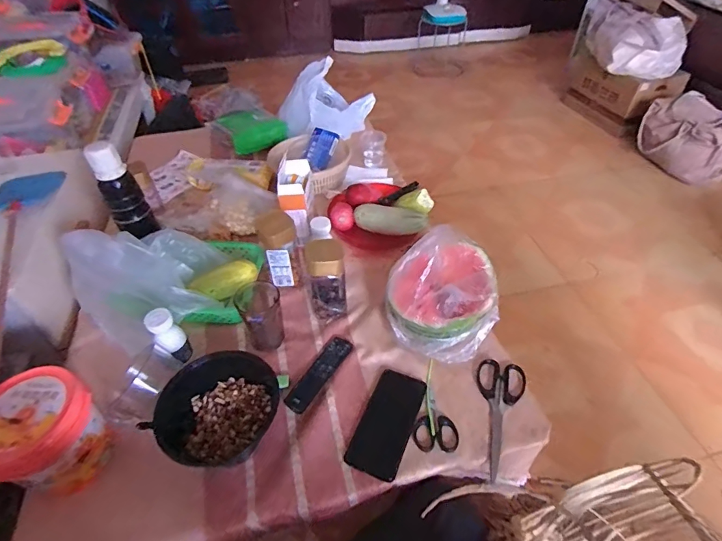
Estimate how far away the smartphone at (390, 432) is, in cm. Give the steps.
Opposite edges: (404, 374), (367, 474)
Actual size parallel to the image plane ≈ 16.2 cm
Apparent size = sqrt((404 - 367)^2 + (474 - 374)^2) = 107 px
Focal length ≈ 420 px
Depth = focal length * actual size / apparent size = 420 * 16.2 / 107 = 63.6 cm
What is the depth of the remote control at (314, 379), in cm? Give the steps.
Opposite edges: (346, 339), (290, 410)
Actual size parallel to the image plane ≈ 14.8 cm
Apparent size = sqrt((346 - 290)^2 + (410 - 339)^2) = 90 px
Depth = focal length * actual size / apparent size = 420 * 14.8 / 90 = 69.1 cm
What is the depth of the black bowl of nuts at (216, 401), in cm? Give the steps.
Opposite edges: (256, 355), (177, 463)
Actual size parallel to the image plane ≈ 19.7 cm
Apparent size = sqrt((256 - 177)^2 + (463 - 355)^2) = 134 px
Depth = focal length * actual size / apparent size = 420 * 19.7 / 134 = 61.7 cm
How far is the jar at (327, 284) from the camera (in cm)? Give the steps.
Opposite edges: (322, 238), (331, 319)
Actual size parallel to the image plane ≈ 14.6 cm
Apparent size = sqrt((331 - 322)^2 + (319 - 238)^2) = 81 px
Depth = focal length * actual size / apparent size = 420 * 14.6 / 81 = 75.7 cm
